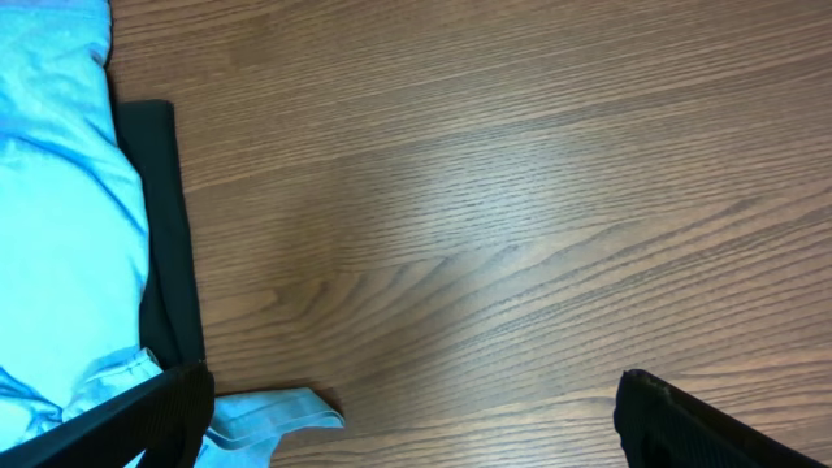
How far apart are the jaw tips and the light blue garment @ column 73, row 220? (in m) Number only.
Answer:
0.325
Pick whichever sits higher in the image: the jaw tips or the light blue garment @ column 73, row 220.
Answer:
the light blue garment @ column 73, row 220
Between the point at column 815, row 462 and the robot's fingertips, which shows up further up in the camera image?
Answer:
the robot's fingertips
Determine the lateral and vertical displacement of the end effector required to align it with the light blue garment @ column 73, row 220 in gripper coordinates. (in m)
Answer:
0.248 left, then 0.051 down
